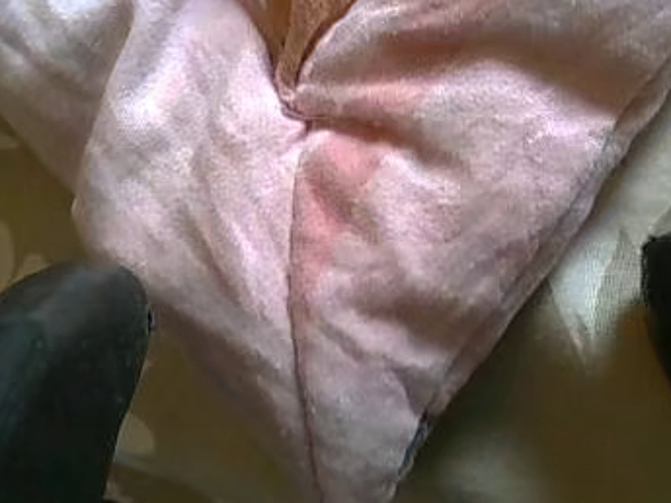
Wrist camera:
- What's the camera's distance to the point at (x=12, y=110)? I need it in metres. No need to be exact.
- 0.12 m
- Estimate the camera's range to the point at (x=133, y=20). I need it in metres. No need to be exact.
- 0.12 m
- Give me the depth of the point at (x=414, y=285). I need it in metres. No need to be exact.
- 0.10 m
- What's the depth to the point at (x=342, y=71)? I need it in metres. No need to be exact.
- 0.11 m
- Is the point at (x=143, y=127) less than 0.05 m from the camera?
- no
